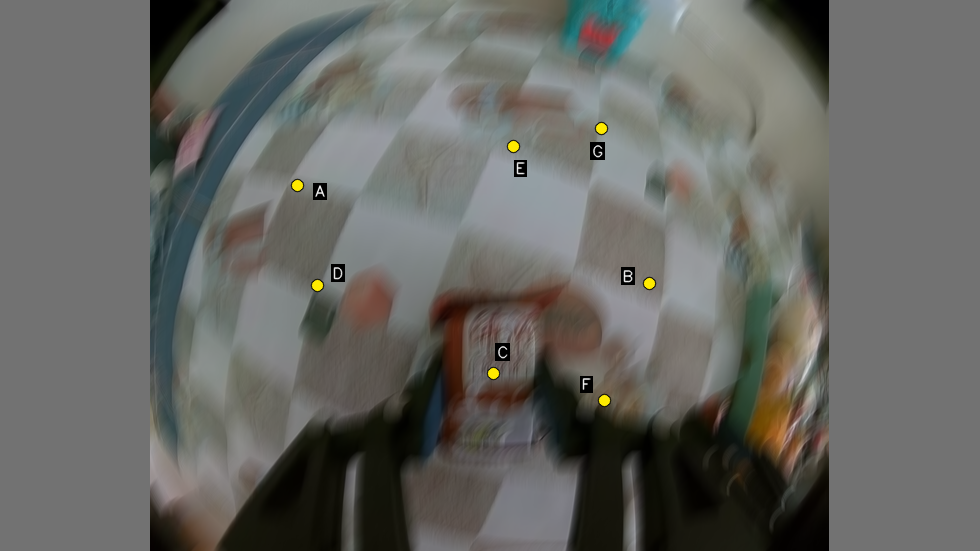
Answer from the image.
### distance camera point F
approx. 5.1 inches

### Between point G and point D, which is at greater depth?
point G

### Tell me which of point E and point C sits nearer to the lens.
point C

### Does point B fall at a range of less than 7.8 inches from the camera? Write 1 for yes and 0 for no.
1

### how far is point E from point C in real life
approx. 5.3 inches

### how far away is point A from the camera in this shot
approx. 5.2 inches

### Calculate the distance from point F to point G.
approx. 7.5 inches

